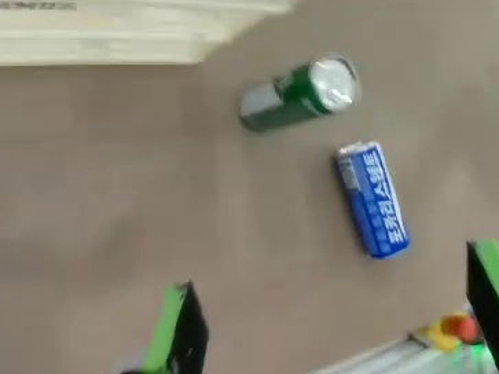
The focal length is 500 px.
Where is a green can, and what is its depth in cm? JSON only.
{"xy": [322, 88], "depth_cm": 41.8}
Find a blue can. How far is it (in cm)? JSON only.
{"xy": [360, 164], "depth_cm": 54.3}
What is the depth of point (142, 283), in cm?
42.6
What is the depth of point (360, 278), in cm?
56.9
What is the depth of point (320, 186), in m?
0.561
